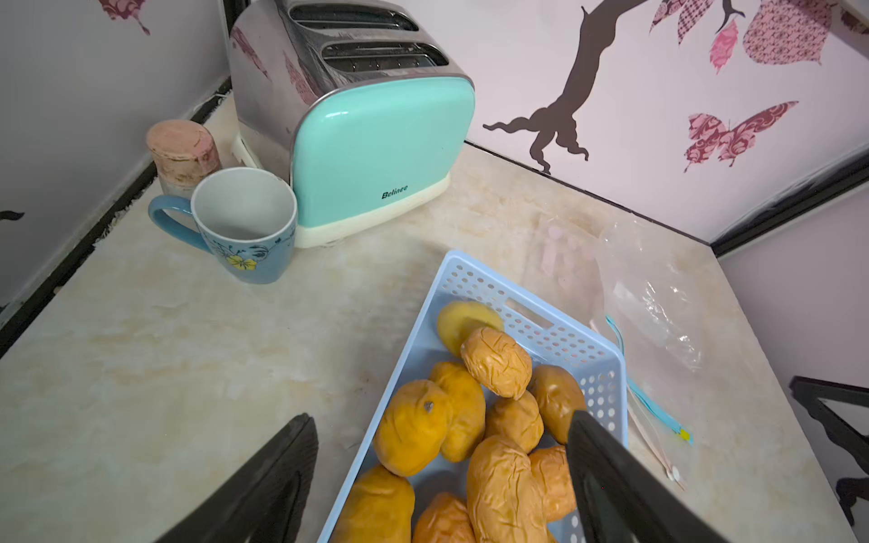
What distance lies between the basket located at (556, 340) and the tips of the gripper? No need to be exact. Say it as you would aloud.
thirty-four centimetres

